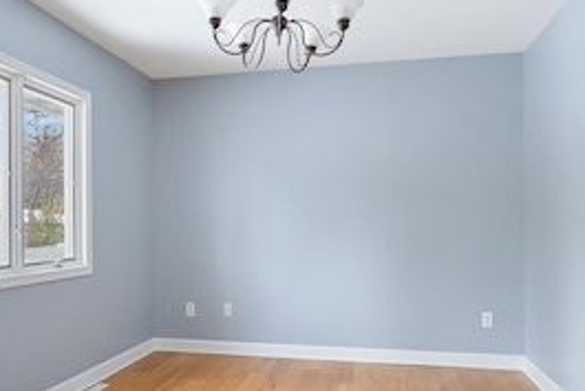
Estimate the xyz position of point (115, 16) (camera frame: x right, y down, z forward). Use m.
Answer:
(-1.15, -1.14, 3.53)

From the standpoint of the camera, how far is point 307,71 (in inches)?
193

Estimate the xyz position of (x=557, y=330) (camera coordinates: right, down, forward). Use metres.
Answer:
(1.67, 0.89, 3.82)

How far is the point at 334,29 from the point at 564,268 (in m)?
2.14

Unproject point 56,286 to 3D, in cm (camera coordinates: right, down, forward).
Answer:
(-154, 59, 341)

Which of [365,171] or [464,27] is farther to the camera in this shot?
[365,171]

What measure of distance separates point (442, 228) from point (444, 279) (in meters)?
0.41

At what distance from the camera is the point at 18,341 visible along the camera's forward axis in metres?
2.97

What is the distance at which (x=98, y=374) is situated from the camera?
389 centimetres

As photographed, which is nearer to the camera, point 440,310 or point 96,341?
point 96,341

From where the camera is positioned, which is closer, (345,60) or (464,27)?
(464,27)

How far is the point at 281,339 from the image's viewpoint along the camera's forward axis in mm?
4846

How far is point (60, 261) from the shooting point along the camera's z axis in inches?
142

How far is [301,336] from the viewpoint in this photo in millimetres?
4824

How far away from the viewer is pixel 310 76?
4.92 m

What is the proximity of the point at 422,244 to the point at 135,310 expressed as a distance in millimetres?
2472

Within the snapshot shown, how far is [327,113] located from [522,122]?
151cm

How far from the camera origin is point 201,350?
16.1 ft

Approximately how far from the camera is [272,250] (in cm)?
490

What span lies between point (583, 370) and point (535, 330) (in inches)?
41.0

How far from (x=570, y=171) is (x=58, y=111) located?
10.8 feet
